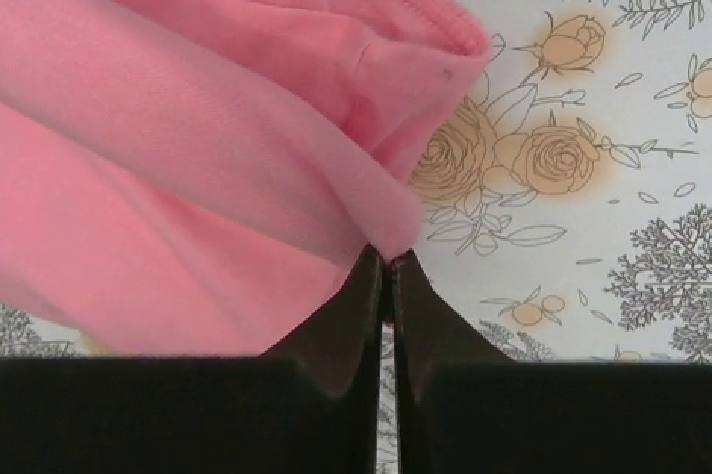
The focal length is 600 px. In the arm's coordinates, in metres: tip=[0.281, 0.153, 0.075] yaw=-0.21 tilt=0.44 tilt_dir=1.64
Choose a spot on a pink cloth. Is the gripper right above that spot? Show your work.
Pink cloth: pixel (184, 85)
Spot straight below the gripper: (410, 173)
Error right in the picture ≈ -0.048 m
Error up in the picture ≈ 0.042 m
Picture right, in the arm's axes = (cos(yaw), sin(yaw)) = (cos(-0.21), sin(-0.21)) = (0.978, -0.208)
Picture up, in the arm's axes = (-sin(yaw), cos(yaw)) = (0.208, 0.978)
Move = error right × picture right + error up × picture up = -0.048 × (0.978, -0.208) + 0.042 × (0.208, 0.978) = (-0.038, 0.051) m
Target = tip + move = (0.281, 0.153) + (-0.038, 0.051) = (0.243, 0.204) m
Distance to move = √((-0.038)² + 0.051²) = 0.064 m
Lined up (within 0.02 m)? 0.064 ≥ 0.02, so no
